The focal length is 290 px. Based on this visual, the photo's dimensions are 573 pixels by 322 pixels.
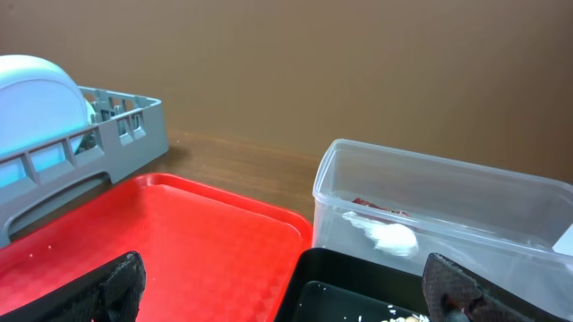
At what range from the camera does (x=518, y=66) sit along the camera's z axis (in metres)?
0.474

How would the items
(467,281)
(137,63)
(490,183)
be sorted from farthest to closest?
(137,63)
(490,183)
(467,281)

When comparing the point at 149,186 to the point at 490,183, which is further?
the point at 149,186

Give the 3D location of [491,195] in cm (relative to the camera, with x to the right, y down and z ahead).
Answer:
(28.8, 4.9, 39.9)

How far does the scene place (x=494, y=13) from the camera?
0.454 m

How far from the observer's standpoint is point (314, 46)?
0.544 meters

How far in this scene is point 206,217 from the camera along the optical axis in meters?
0.406

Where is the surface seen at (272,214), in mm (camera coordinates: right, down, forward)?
(-16, 77, 419)

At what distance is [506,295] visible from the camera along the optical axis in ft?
0.215

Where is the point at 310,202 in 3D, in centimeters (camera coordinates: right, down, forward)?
(4.3, 6.8, 46.8)

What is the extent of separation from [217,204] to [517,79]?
0.533m

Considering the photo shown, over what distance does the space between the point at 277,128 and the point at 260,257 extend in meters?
0.343

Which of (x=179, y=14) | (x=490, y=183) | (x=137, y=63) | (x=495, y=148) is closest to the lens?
(x=490, y=183)

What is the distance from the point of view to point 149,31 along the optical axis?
622 mm

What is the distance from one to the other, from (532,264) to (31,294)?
0.461 metres

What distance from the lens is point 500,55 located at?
47.4 cm

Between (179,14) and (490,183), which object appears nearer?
(490,183)

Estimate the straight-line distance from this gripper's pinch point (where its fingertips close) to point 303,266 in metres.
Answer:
0.228

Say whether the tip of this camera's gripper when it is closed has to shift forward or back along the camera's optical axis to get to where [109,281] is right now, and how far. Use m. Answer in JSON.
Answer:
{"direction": "back", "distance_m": 0.019}

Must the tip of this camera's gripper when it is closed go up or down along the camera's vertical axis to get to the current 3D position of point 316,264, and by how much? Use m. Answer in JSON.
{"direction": "down", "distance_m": 0.078}

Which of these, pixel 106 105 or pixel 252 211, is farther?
pixel 106 105

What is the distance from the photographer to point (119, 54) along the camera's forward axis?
66.4cm

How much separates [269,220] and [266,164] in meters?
0.181

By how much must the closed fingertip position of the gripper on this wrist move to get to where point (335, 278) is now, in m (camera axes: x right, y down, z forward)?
(0.057, 0.095, 0.222)

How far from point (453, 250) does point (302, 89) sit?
0.409 m

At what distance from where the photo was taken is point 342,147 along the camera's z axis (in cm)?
43.5

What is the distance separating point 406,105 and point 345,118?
0.379 feet
